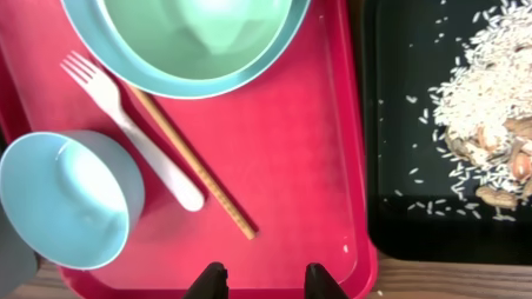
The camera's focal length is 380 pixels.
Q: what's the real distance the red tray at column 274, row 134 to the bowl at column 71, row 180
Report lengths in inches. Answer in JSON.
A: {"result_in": 7.8}
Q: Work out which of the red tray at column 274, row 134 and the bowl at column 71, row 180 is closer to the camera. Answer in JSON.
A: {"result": "red tray"}
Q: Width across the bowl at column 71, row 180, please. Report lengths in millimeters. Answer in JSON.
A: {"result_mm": 116}
